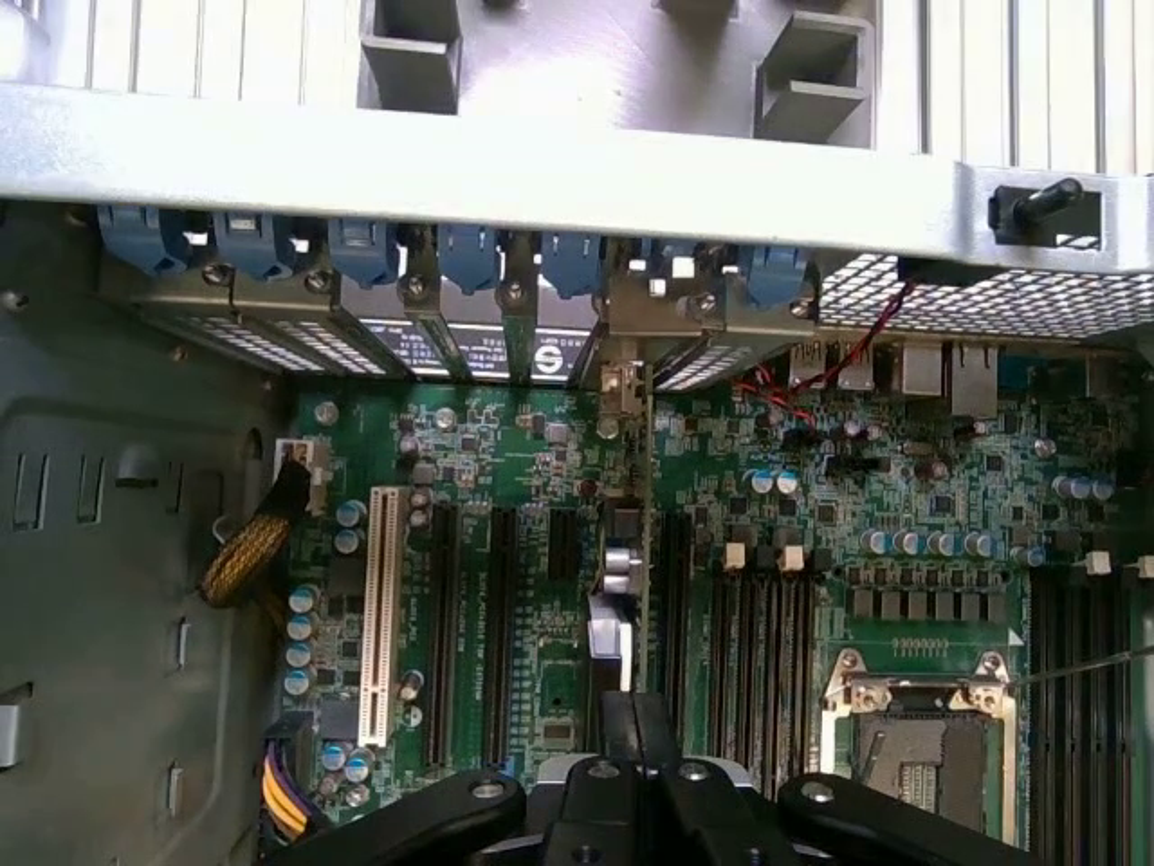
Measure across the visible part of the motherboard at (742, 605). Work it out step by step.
True size ~ 27.2 cm
Edge pixels: (289, 612), (1030, 601)
Apparent size = sqrt((1030 - 289)**2 + (612 - 601)**2) = 741 px
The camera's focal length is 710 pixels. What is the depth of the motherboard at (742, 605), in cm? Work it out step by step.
Distance = focal length * true size / apparent size = 710 * 27.2 / 741 = 26.1 cm
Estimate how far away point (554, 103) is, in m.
0.28
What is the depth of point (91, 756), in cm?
14.9
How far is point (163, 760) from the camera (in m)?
0.18
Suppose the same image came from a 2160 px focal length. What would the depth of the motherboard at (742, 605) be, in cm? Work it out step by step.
Distance = focal length * true size / apparent size = 2160 * 27.2 / 741 = 79.3 cm
